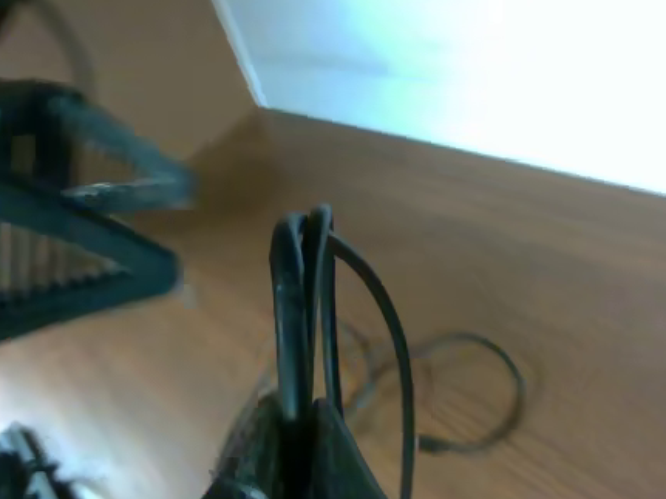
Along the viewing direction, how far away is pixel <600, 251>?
615 mm
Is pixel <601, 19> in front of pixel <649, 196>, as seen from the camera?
Yes
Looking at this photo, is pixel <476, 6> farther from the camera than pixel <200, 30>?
No
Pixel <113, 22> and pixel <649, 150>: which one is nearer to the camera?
Pixel <649, 150>
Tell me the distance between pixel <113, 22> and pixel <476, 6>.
626 mm
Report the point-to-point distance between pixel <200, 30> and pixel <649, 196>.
843 mm
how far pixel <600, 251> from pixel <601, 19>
263 mm
